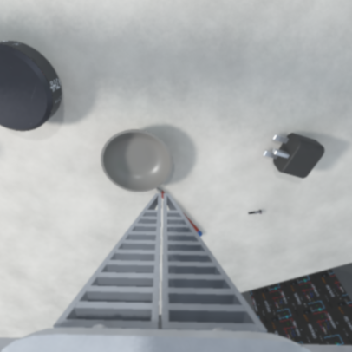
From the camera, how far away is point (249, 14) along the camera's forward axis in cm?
24.4

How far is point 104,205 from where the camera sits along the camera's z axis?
365mm

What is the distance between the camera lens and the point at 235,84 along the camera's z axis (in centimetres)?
27.9

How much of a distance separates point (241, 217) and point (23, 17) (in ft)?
1.18

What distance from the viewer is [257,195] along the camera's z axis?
1.188ft

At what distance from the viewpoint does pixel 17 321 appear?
1.781 feet

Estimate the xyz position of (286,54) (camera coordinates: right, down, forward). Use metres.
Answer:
(0.111, -0.123, 0.264)

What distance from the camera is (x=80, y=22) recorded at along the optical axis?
241 millimetres

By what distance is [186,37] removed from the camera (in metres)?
0.25

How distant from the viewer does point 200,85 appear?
278 millimetres

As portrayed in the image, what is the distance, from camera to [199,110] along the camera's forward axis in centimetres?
29.3

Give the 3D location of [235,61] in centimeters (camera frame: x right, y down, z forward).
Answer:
(6.0, -11.8, 26.6)

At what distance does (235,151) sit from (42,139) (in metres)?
0.24

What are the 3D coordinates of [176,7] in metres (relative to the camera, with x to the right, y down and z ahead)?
(0.000, -0.158, 0.239)
